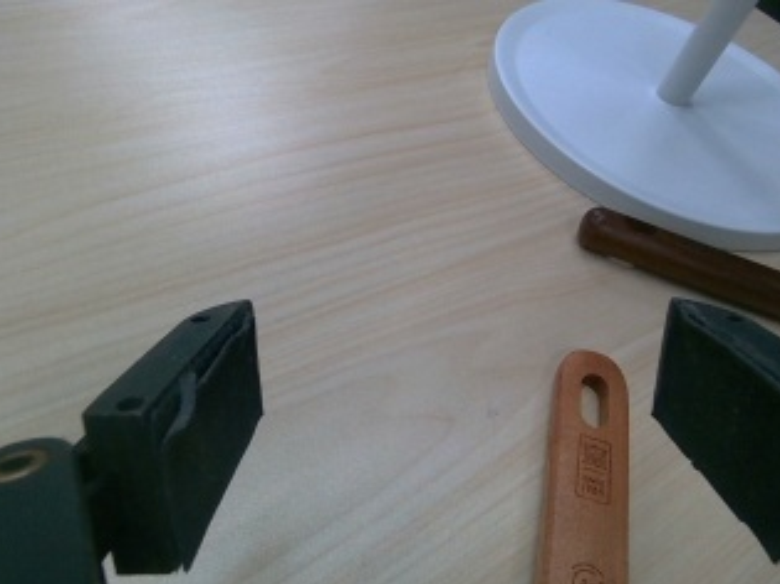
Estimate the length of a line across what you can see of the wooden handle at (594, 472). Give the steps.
Actual span ≈ 2.5 cm
Edge pixels: (548, 472), (627, 472)
Span in pixels = 627 − 548 = 79 px
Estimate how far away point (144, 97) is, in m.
0.24
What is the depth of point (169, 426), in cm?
6.7
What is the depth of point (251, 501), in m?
0.15
